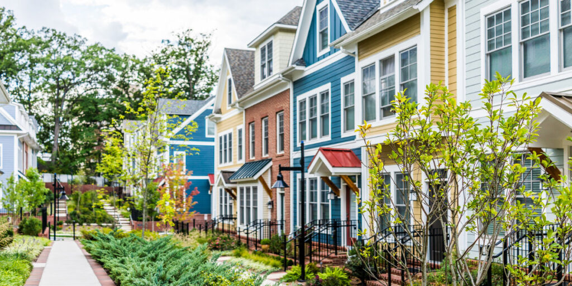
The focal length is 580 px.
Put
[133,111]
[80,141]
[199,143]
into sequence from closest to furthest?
[133,111]
[199,143]
[80,141]

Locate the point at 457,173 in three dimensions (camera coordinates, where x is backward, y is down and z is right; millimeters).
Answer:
(-5855, 308, 1735)

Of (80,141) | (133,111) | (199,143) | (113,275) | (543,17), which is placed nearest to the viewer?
(543,17)

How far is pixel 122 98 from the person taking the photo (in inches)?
2291

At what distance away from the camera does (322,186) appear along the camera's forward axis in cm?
1998

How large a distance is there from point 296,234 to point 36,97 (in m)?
45.9

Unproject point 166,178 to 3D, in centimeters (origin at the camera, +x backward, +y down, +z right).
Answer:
(-2739, 168, -566)

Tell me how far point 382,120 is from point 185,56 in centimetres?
4738

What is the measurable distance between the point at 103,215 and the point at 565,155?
3391 cm

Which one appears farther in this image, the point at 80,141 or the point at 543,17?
the point at 80,141

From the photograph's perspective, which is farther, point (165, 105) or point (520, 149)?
point (165, 105)

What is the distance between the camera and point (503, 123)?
5488 mm

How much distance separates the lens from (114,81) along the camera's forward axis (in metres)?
57.8

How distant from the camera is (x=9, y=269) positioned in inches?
555

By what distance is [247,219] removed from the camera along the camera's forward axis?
89.2ft

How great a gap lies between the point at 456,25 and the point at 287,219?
37.9 feet

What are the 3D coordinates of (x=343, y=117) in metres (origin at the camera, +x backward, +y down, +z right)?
(-18.39, -0.82, 1.82)

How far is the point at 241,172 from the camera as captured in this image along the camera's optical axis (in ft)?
86.8

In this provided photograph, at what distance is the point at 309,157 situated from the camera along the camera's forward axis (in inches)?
822

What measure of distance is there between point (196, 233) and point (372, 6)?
11347 millimetres

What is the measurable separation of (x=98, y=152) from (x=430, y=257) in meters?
50.1

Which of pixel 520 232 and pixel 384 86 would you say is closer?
pixel 520 232

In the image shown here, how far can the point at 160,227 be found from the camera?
123 ft
